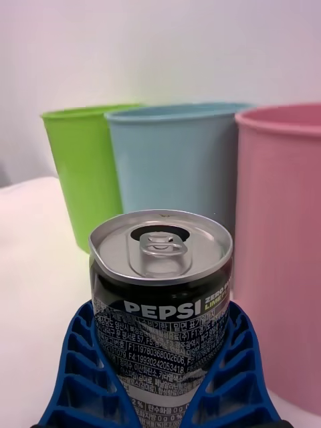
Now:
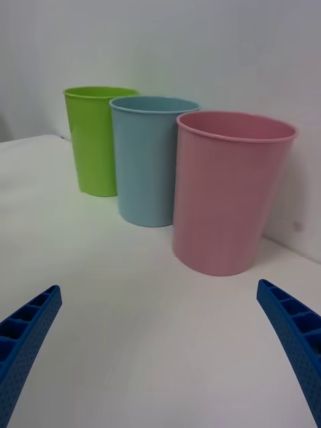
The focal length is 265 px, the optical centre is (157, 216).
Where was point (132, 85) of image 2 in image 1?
[137, 99]
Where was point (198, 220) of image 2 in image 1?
[306, 319]
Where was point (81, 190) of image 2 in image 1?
[79, 249]
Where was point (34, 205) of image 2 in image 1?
[10, 280]
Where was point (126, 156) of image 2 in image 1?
[139, 199]
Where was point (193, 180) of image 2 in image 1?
[294, 240]
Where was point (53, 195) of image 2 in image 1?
[40, 260]
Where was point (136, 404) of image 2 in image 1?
out of view
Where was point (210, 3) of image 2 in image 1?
out of view
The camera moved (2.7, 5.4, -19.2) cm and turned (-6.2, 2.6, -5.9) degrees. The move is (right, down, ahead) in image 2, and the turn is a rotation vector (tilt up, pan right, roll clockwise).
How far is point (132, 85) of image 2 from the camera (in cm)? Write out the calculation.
In image 1: (137, 99)
Lens distortion: small
With the camera's turn undone = (137, 99) rotated by (6.2, -2.6, 5.9) degrees = (138, 60)
Disparity in y = 60 - 85 = -25 px
Pixels from centre = 60 - 216 = -156 px
Depth = (focal length * move down - pixels from centre * move ahead) / disparity = (265 * 5.4 - (-156) * (-19.2)) / (-25) = (1431 - 2995.2) / (-25) = -1564.2 / (-25) = 62.6 cm
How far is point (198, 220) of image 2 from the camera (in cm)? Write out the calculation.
In image 1: (306, 319)
Lens distortion: small
With the camera's turn undone = (306, 319) rotated by (6.2, -2.6, 5.9) degrees = (276, 298)
Disparity in x = 276 - 198 = 78 px
Pixels from centre = 276 - 157 = 119 px
Depth = (focal length * move right - pixels from centre * move ahead) / disparity = (265 * 2.7 - 119 * (-19.2)) / 78 = (715.5 - (-2284.8)) / 78 = 3000.3 / 78 = 38.5 cm
